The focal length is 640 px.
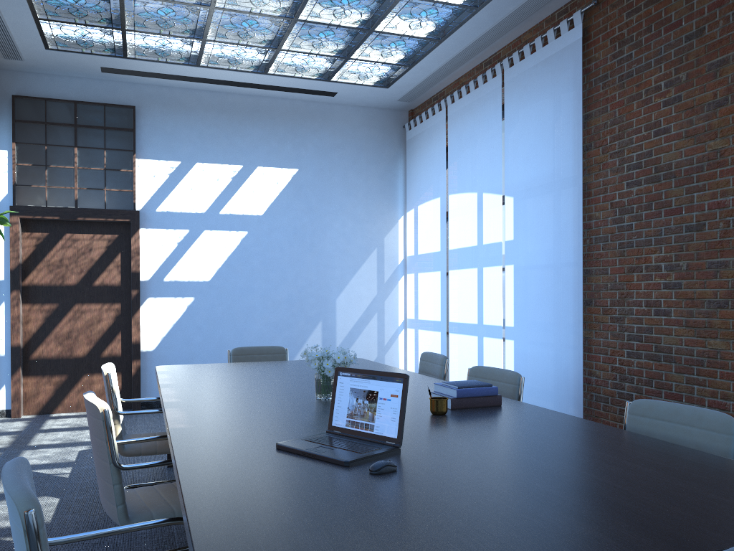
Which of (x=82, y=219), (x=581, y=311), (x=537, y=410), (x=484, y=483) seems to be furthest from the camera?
(x=82, y=219)

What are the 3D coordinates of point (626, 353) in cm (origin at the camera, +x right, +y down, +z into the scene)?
(204, 41, 498)

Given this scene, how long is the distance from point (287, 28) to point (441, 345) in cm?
400

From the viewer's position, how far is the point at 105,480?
9.32 ft

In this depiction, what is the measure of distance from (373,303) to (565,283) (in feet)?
12.0

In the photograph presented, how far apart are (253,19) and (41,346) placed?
448 cm

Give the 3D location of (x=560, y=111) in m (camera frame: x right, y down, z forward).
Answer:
(1.72, -1.67, 5.62)

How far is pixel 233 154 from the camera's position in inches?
322

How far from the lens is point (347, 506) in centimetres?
171

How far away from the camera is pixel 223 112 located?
26.7 ft

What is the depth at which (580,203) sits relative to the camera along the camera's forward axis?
5.38m

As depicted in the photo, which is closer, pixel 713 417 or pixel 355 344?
pixel 713 417

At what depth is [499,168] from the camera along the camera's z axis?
21.6 feet

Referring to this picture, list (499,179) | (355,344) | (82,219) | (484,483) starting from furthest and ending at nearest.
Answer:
(355,344) → (82,219) → (499,179) → (484,483)

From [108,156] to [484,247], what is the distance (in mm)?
4592

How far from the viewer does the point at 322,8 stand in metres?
5.83

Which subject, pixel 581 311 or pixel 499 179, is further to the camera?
pixel 499 179

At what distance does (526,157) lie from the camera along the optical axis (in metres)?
6.13

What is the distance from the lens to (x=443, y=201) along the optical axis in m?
7.81

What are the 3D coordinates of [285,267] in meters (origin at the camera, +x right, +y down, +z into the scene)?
(-1.08, -0.45, 8.42)

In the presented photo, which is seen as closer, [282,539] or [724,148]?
[282,539]

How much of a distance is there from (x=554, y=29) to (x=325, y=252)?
161 inches

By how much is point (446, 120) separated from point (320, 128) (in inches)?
68.5
